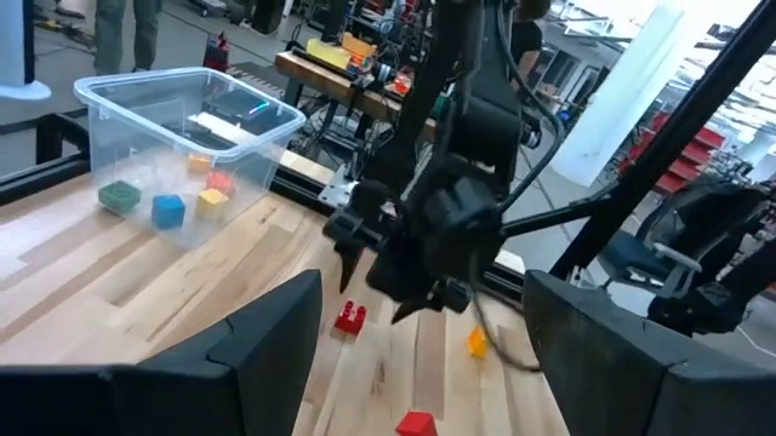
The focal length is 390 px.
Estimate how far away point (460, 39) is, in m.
0.525
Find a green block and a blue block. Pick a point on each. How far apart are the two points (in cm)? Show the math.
Green block: pixel (119, 194), depth ≈ 47.0 cm
Blue block: pixel (167, 211), depth ≈ 46.6 cm
Difference in the image plane ≈ 6.5 cm
Depth difference = 47.0 − 46.6 = 0.4 cm
Distance = √(difference in the image plane² + depth difference²) = √(6.5² + 0.4²) = 6.5 cm
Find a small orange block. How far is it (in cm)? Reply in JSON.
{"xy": [478, 344], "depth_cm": 53.4}
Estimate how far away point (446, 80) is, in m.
0.562
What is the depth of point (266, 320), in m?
0.073
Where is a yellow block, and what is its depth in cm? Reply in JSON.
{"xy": [211, 201], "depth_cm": 46.3}
